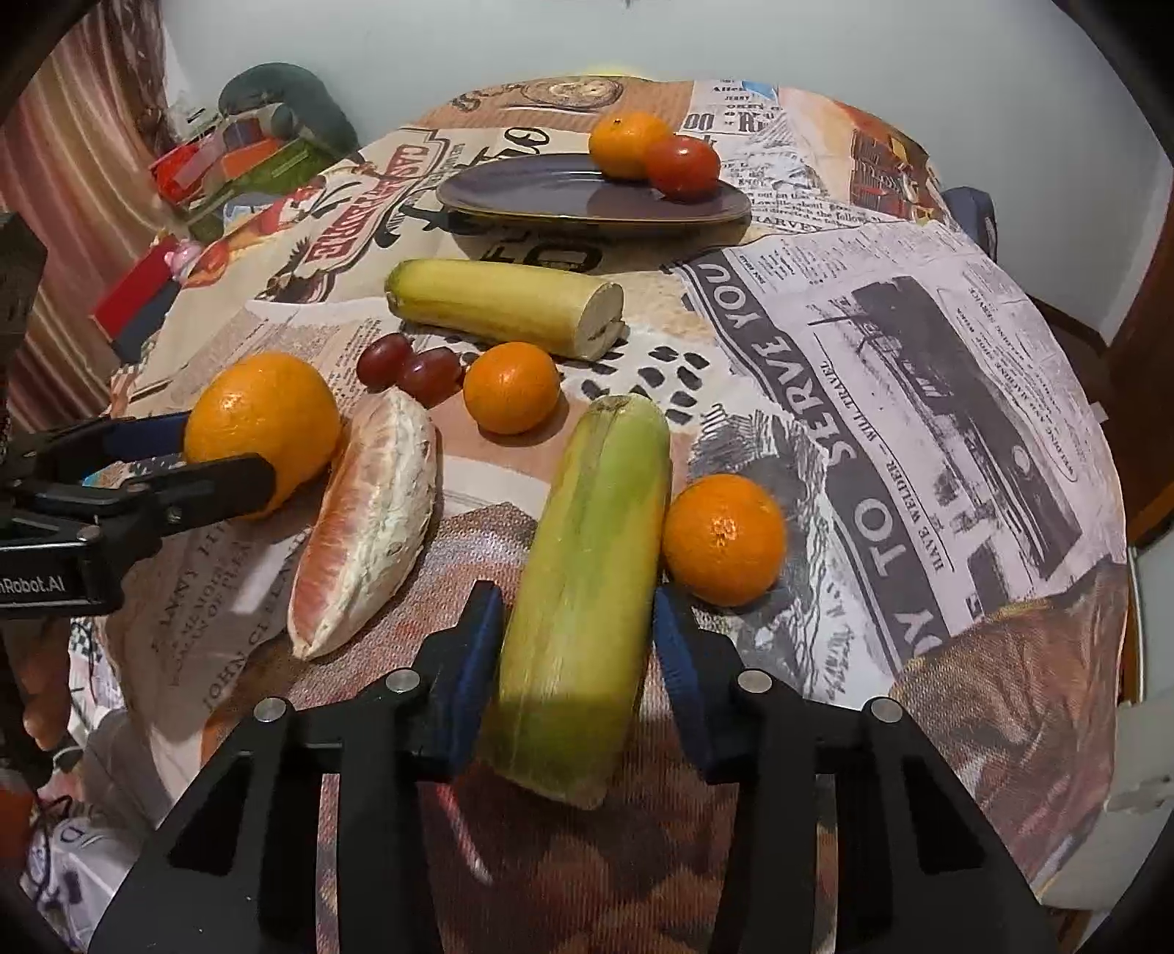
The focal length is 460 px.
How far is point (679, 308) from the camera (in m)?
0.188
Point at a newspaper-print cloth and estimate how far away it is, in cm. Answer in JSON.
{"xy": [918, 368], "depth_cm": 15.9}
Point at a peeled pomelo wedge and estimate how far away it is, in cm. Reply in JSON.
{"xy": [367, 522], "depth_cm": 12.4}
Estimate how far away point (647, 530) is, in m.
0.114
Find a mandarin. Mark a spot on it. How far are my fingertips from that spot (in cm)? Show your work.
Where the fingertips would meet: at (578, 611), depth ≈ 12.9 cm
Mandarin: at (512, 387), depth ≈ 14.5 cm
Forward = object depth - fingertip depth = 14.5 - 12.9 = 1.6 cm
Right of the fingertips ≈ -2.1 cm
Down from the fingertips ≈ -6.8 cm
Distance = √(forward² + right² + down²) = √(1.6² + (-2.1)² + (-6.8)²) = 7.3 cm
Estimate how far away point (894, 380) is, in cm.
15.7
